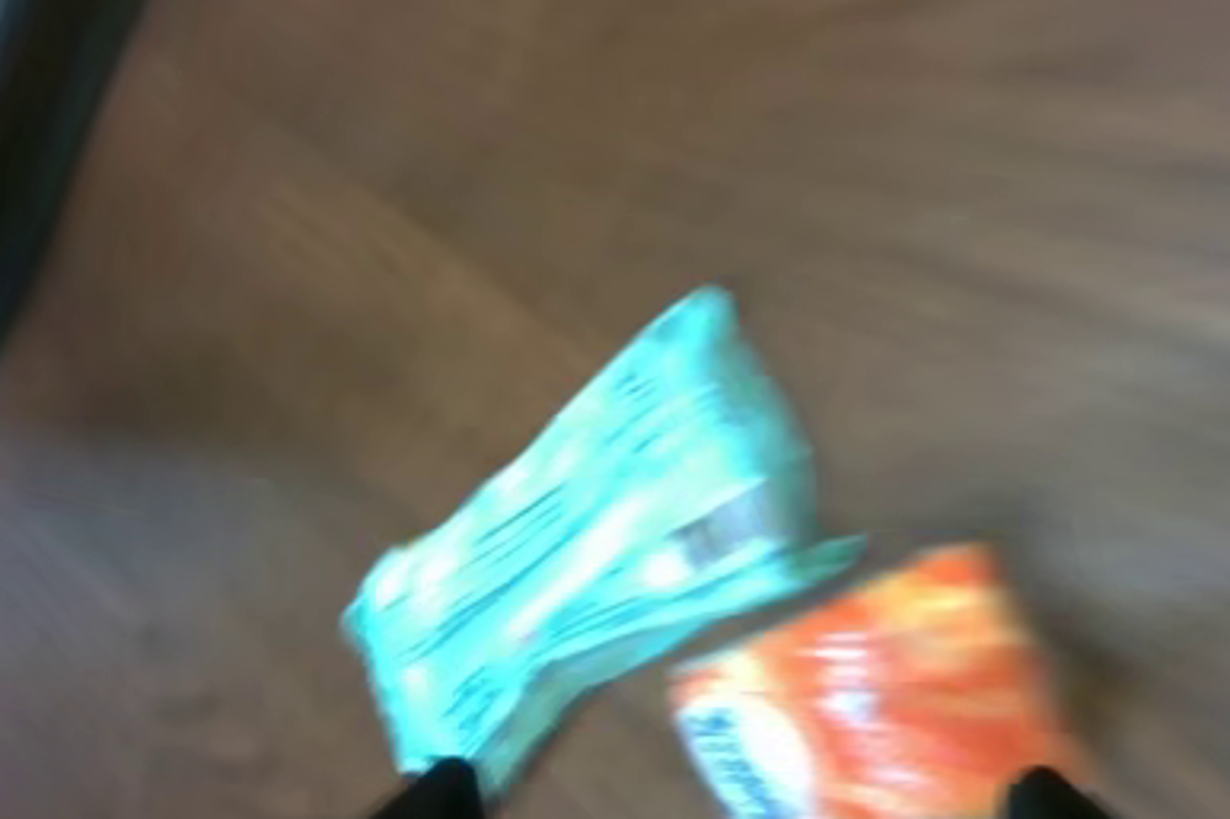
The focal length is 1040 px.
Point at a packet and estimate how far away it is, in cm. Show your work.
Pixel: (868, 721)
Endpoints: (717, 798), (1035, 650)
Span in the image = sqrt((1035 - 717)**2 + (798 - 650)**2) = 351 px
Real span ~ 7.5 cm
Depth = focal length * real span / span in the image = 1040 * 7.5 / 351 = 22.2 cm
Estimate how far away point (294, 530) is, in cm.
32.4
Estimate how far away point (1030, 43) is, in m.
0.24
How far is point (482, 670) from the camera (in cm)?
24.7
